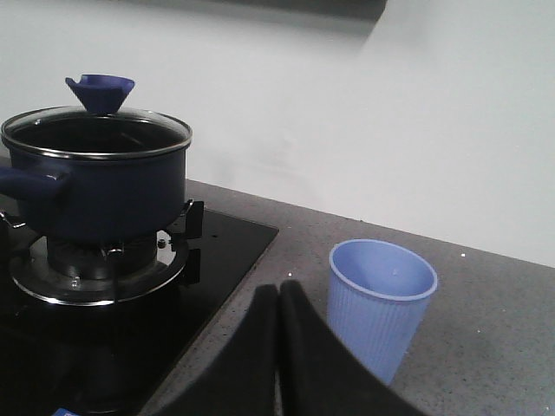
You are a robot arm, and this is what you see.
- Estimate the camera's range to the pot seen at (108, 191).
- 35.1 centimeters
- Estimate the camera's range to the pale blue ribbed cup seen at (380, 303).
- 28.9 centimeters
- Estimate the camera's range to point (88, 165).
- 33.4 centimeters
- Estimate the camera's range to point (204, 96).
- 65.9 centimeters
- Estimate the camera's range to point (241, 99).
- 64.3 centimeters
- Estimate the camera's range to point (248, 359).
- 7.7 centimeters
